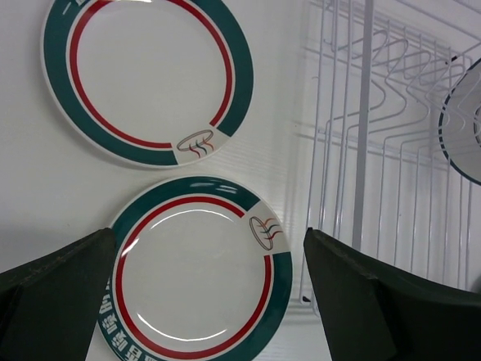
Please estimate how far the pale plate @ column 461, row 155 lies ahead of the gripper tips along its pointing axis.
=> I'd say 0.234 m.
